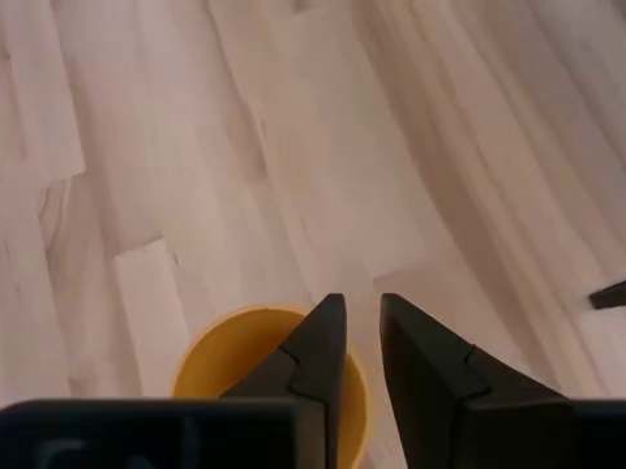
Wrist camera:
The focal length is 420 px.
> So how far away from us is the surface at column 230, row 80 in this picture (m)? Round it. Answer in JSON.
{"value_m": 0.37}
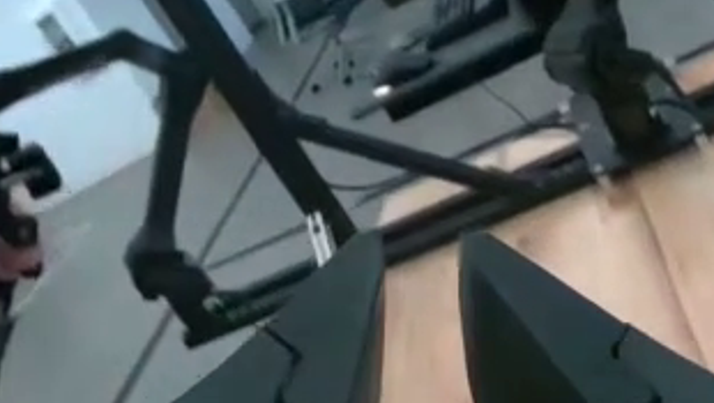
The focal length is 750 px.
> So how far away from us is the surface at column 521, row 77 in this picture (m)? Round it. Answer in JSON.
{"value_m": 1.21}
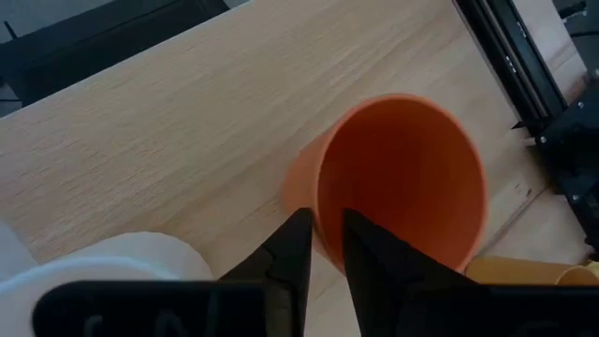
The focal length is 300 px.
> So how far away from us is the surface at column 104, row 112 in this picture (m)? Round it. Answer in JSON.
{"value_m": 0.18}
